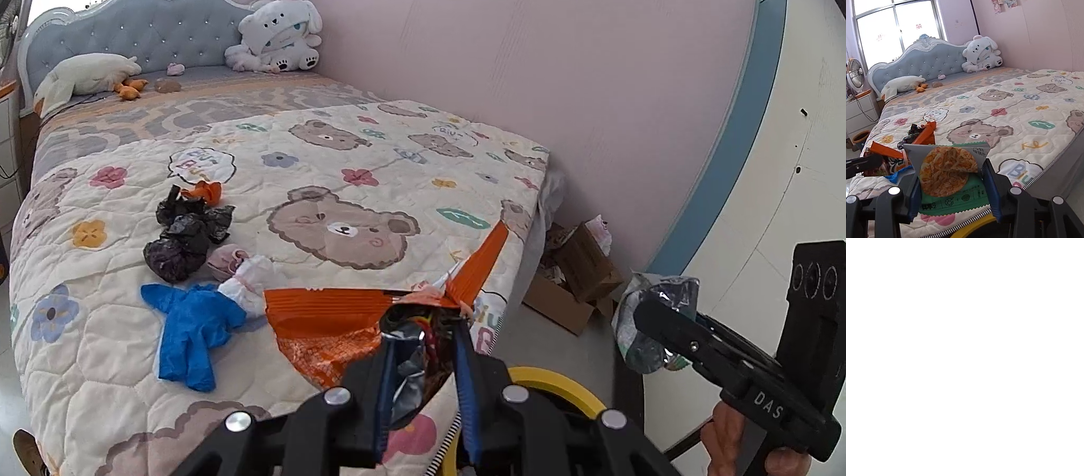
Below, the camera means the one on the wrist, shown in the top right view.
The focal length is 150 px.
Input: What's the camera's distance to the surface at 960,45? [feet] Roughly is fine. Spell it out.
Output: Eight feet.
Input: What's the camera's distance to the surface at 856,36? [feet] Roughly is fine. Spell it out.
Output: Six feet.
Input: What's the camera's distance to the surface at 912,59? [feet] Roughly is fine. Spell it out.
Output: Seven feet.
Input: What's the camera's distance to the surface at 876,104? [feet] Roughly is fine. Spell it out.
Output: Six feet.
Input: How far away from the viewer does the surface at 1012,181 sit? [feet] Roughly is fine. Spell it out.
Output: One foot.
